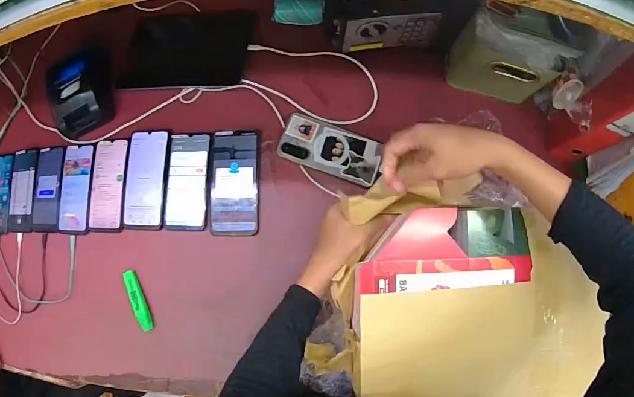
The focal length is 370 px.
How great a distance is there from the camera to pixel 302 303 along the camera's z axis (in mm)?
427

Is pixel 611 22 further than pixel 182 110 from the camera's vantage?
No

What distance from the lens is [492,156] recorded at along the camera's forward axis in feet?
1.072

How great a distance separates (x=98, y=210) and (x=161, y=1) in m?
0.396

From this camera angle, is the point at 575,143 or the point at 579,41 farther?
the point at 575,143

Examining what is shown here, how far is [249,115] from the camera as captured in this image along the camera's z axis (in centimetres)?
60.0

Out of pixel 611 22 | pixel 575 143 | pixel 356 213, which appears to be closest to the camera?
pixel 611 22

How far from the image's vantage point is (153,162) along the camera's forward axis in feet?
1.919

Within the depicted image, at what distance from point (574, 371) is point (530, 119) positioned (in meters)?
0.456

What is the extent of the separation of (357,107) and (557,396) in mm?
551

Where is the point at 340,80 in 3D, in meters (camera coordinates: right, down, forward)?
(0.040, -0.209, 0.636)

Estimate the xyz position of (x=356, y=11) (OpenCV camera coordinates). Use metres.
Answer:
(0.055, -0.276, 0.494)

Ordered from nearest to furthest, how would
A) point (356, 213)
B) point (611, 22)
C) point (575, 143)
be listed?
1. point (611, 22)
2. point (356, 213)
3. point (575, 143)

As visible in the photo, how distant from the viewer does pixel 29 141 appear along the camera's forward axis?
588 mm

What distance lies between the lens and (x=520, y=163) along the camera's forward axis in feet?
1.041

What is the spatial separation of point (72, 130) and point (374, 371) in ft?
2.067

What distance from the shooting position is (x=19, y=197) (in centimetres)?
57.4

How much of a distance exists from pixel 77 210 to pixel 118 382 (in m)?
0.315

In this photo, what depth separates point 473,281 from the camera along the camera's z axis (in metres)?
0.377

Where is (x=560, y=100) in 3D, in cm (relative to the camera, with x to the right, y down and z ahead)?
(39.4, -16.9, 49.9)

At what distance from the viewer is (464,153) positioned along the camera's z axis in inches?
13.33

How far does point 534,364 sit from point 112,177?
705 mm
